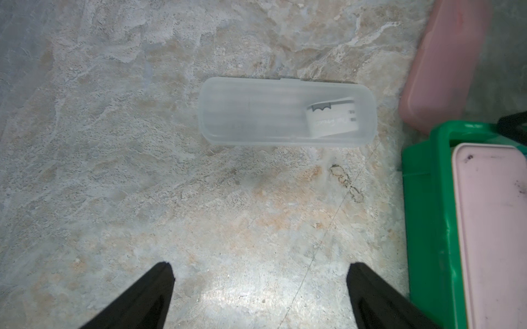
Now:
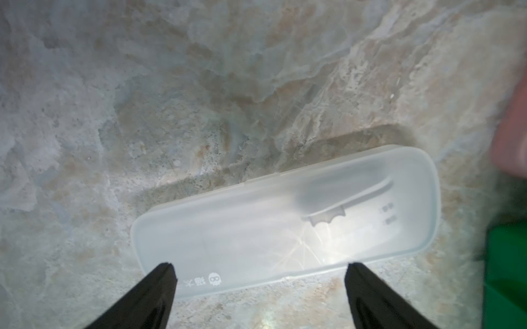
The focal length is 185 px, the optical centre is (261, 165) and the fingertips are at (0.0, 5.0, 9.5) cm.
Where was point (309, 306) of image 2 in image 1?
[298, 185]
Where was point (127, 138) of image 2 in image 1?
[216, 44]
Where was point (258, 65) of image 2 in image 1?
[296, 36]
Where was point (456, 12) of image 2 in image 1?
[380, 47]
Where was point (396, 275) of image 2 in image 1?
[354, 172]
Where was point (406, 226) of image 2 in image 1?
[360, 126]
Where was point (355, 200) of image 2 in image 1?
[336, 102]
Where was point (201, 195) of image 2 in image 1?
[251, 79]
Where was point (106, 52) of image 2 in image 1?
[224, 5]
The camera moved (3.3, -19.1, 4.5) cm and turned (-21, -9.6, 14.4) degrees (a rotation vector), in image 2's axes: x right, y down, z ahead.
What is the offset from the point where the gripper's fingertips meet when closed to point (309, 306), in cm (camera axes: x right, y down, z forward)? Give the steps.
Same point in image 1: (298, 185)
Lens distortion: small
Without the rotation = (298, 185) rotated by (21, 9.6, -14.4) degrees = (329, 101)
Disparity in y = 101 − 306 = -205 px
Pixels from centre = 101 − 165 = -64 px
Depth = (focal length × move down − pixels from centre × move ahead) ÷ disparity = (185 × (-19.1) − (-64) × 4.5) ÷ (-205) = (-3533.5 − (-288)) ÷ (-205) = -3245.5 ÷ (-205) = 15.8 cm
Right of the camera ≈ 4.2 cm
Down from the camera ≈ 11.4 cm
Offset = (right, down, depth) − fingertips = (4.2, 11.4, 15.8) − (0.0, 5.0, 9.5) = (4.2, 6.4, 6.3) cm
Would closing now pinch that exact spot? no
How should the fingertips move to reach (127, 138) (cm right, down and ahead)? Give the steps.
Same point in image 1: (216, 44)
Lens distortion: small
Without the rotation = (216, 44) rotated by (21, 9.6, -14.4) degrees = (189, -59)
Disparity in y = -59 − 138 = -197 px
Pixels from centre = -59 − 165 = -224 px
Depth = (focal length × move down − pixels from centre × move ahead) ÷ disparity = (185 × (-19.1) − (-224) × 4.5) ÷ (-197) = (-3533.5 − (-1008)) ÷ (-197) = -2525.5 ÷ (-197) = 12.8 cm
Right of the camera ≈ -9.3 cm
Down from the camera ≈ -1.7 cm
Offset = (right, down, depth) − fingertips = (-9.3, -1.7, 12.8) − (0.0, 5.0, 9.5) = (-9.3, -6.7, 3.3) cm
Would closing now pinch that exact spot? no
